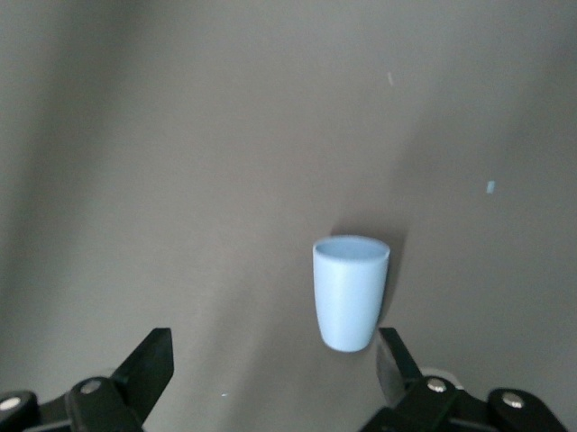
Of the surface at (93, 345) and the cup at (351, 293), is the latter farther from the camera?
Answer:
nope
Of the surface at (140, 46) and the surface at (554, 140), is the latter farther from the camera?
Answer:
nope
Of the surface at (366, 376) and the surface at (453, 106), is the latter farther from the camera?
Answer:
nope
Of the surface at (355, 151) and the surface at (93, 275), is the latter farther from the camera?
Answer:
yep
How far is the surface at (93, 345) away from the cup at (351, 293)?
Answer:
36.7 cm
